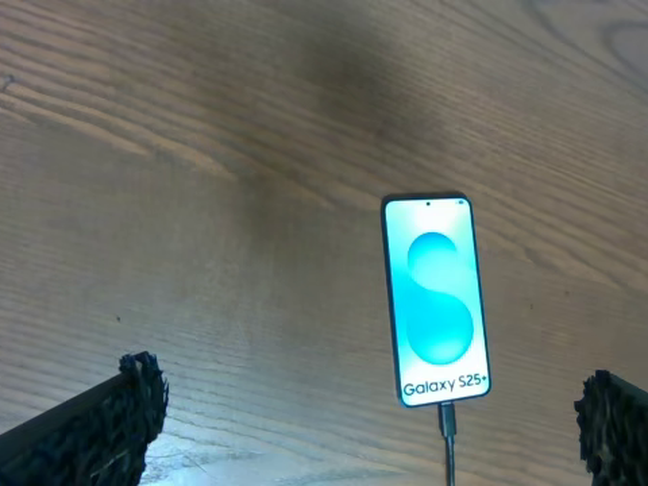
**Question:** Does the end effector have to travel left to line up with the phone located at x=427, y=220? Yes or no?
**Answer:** No

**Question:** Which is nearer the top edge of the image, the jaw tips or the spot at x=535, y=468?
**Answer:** The jaw tips

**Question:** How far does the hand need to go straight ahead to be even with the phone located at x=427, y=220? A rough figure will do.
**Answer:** 25 centimetres

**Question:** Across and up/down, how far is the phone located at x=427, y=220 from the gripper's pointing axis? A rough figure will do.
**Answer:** Right: 4 centimetres, down: 6 centimetres

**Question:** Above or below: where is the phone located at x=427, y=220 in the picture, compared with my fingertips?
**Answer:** Above

